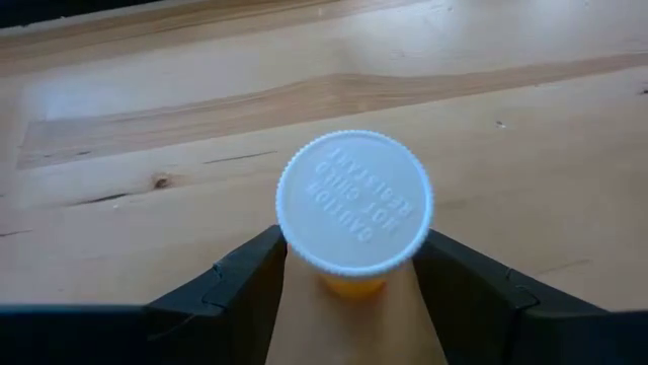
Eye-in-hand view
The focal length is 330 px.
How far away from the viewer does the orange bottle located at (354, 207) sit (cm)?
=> Approximately 5.3cm.
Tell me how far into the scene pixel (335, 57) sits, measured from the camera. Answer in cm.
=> Its depth is about 14.6cm.
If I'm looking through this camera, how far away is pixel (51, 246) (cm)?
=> It's about 11.9cm away.
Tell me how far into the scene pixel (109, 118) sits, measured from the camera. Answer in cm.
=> That's 14.2cm.
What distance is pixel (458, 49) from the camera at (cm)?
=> Looks like 14.2cm.
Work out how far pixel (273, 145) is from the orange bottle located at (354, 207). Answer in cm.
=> I get 8.3cm.
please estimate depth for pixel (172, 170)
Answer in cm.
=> That's 12.8cm.
